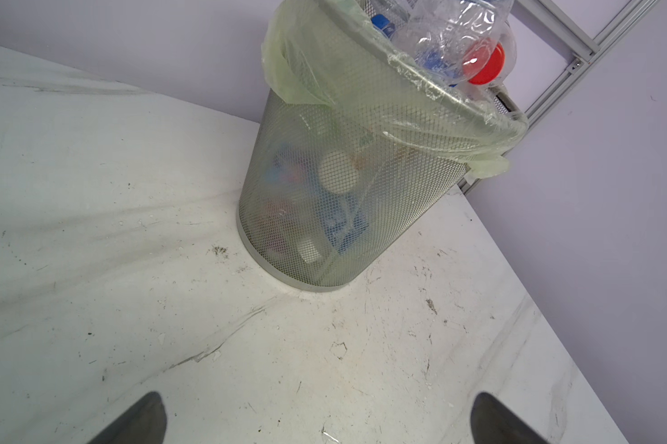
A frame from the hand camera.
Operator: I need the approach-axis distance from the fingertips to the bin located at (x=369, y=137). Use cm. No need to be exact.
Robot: Around 20 cm forward.
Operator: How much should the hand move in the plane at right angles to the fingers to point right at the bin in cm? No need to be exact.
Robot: That's 4 cm right and 4 cm up.
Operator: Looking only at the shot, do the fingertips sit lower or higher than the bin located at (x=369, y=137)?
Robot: The fingertips are lower in the shot.
